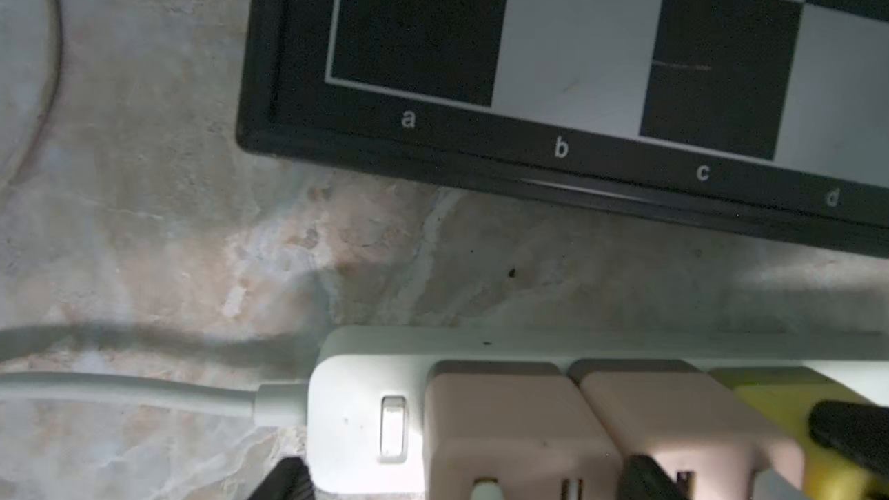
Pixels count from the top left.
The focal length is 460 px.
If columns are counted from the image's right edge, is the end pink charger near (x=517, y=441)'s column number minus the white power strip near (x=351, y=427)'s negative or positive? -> negative
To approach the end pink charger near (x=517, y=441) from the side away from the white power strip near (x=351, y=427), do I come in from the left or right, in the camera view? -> right
